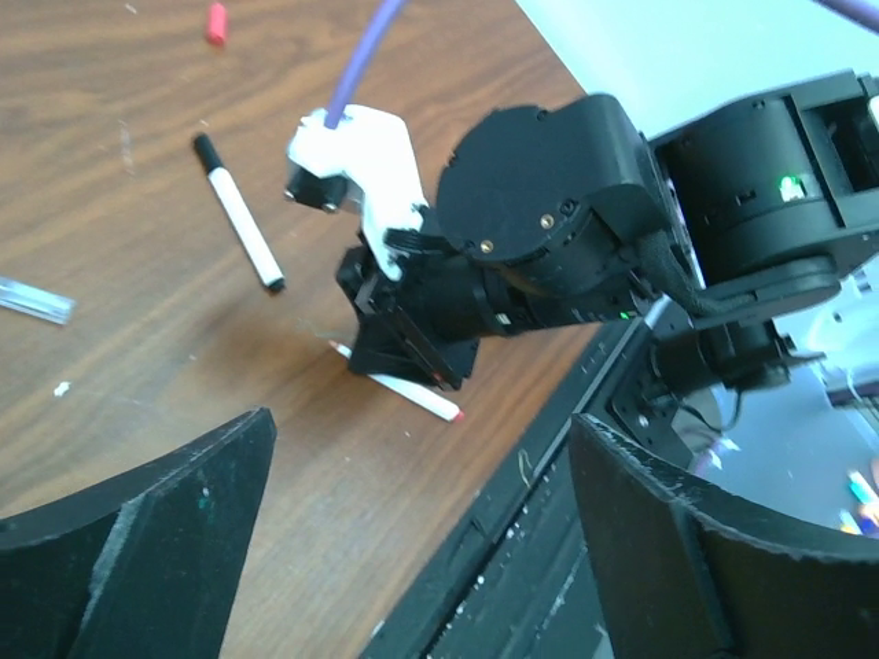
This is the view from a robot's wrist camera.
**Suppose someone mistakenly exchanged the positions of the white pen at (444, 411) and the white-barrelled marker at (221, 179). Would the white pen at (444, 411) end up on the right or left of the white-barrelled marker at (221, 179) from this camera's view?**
left

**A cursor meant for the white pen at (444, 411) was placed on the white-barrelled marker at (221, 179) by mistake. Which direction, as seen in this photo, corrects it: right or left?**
right

